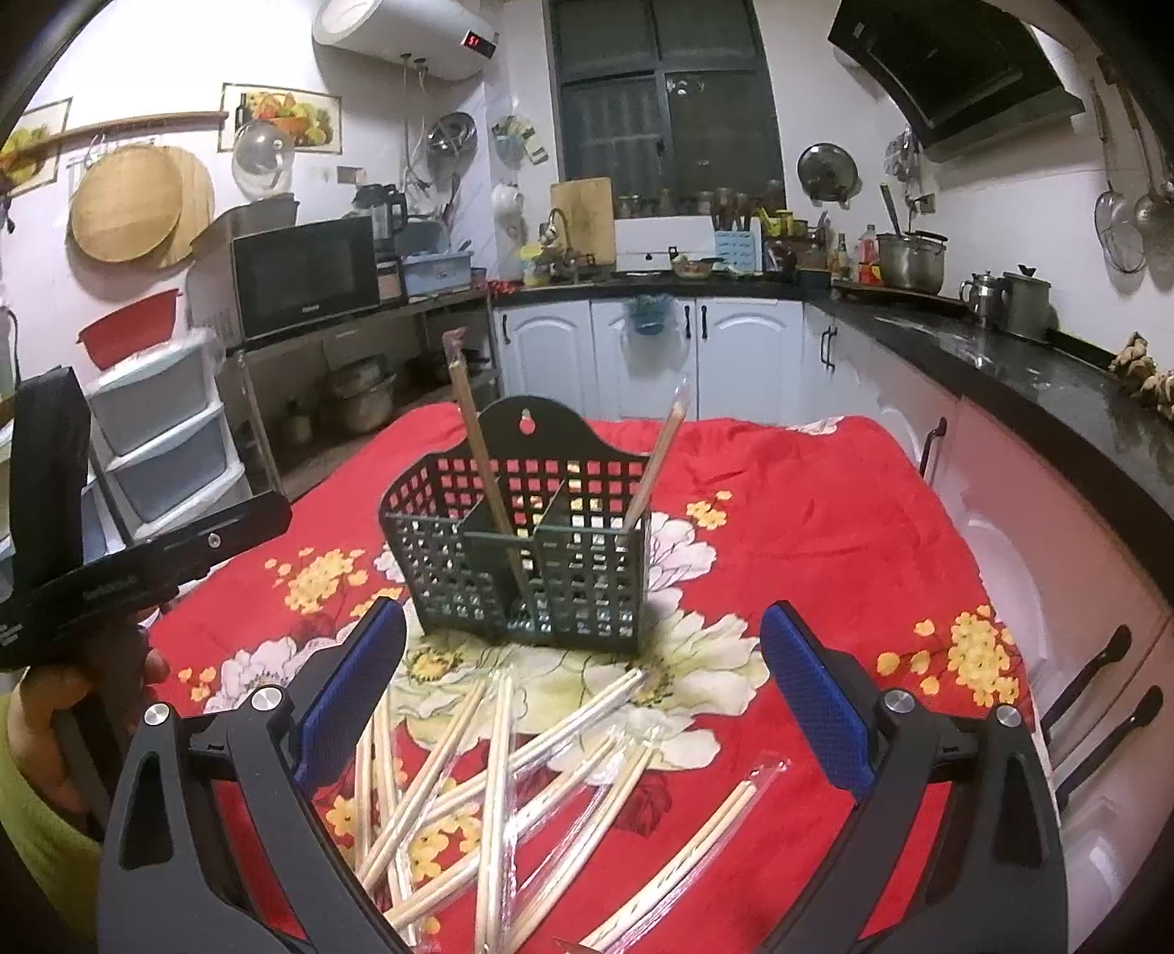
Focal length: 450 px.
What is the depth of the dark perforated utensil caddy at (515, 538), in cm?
31.9
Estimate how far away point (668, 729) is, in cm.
23.6
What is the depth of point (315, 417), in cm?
125.0
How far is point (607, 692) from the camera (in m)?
0.258
